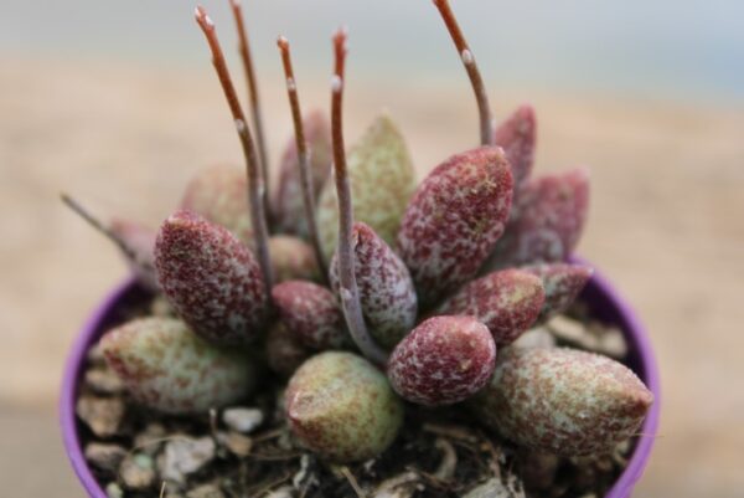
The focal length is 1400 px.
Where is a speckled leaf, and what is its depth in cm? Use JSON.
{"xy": [563, 400], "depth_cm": 17.2}
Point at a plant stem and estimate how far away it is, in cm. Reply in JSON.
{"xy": [346, 217], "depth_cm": 16.7}
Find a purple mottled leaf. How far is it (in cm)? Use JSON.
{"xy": [455, 220], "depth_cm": 17.8}
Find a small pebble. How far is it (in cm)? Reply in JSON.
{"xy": [185, 457], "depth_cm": 19.3}
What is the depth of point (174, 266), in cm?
17.7
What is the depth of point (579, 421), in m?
0.171
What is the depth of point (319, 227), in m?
0.198
